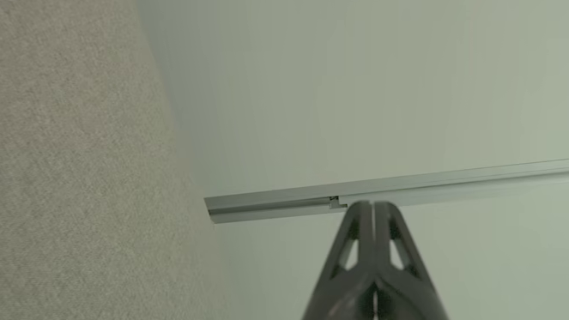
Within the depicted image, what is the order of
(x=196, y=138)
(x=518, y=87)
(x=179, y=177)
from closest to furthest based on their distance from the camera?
(x=179, y=177) → (x=518, y=87) → (x=196, y=138)

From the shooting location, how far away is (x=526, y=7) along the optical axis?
24.59 inches

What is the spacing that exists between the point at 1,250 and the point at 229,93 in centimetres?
56.7

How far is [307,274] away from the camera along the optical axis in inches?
36.53

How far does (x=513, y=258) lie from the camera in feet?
2.794

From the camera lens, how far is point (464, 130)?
73.3 centimetres

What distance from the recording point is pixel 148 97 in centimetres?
40.1

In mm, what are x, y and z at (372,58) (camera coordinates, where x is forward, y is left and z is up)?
(701, -150, 172)

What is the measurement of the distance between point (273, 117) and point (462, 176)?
1.241ft

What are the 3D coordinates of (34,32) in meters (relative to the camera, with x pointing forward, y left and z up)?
(0.266, 0.134, 0.070)

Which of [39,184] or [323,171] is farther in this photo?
[323,171]

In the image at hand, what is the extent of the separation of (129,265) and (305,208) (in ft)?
1.851

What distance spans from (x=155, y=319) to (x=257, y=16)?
504 mm

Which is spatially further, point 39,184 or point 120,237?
point 120,237

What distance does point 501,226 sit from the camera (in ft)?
2.693

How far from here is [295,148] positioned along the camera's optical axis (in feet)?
2.602

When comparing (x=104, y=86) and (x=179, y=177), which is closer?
(x=104, y=86)

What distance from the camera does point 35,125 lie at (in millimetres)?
254

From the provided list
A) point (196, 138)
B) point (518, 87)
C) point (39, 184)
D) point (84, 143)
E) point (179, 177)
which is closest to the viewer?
point (39, 184)

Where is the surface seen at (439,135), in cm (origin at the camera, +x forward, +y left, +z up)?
(74.5, -28.8, 4.9)

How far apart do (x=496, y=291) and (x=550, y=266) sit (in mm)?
138

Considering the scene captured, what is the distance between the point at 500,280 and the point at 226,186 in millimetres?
645

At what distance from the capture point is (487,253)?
854mm
